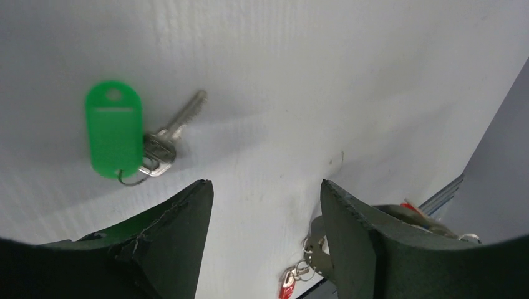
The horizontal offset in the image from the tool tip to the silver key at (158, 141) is 6 centimeters left.
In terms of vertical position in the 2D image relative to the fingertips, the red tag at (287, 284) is further down.
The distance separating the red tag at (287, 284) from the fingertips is 23 centimeters.
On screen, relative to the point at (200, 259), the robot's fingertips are higher.
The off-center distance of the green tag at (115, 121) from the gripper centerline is 7 centimeters left.
